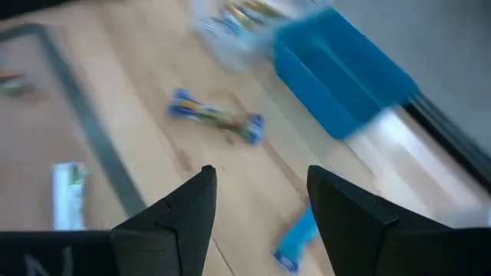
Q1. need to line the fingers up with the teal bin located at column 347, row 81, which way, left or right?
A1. right

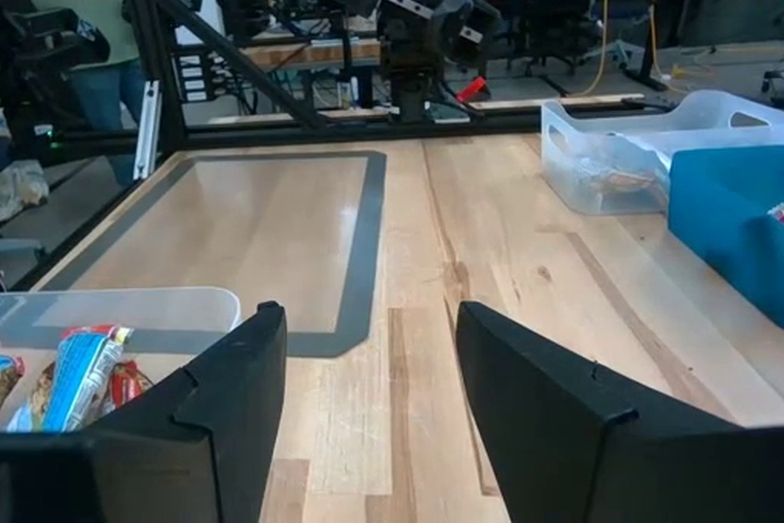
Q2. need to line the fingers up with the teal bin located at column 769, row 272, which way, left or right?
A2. right

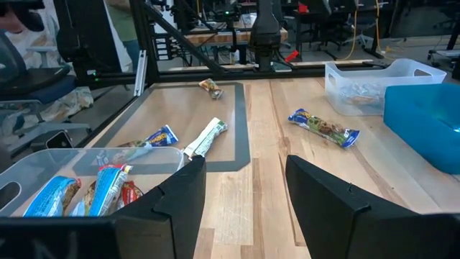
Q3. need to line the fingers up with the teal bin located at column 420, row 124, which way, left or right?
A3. right

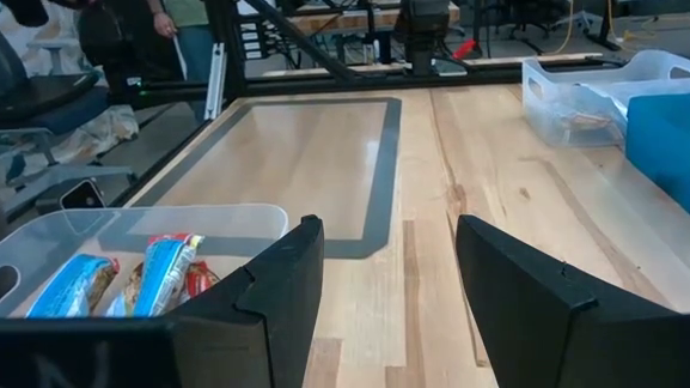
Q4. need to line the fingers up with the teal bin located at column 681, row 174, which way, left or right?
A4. right

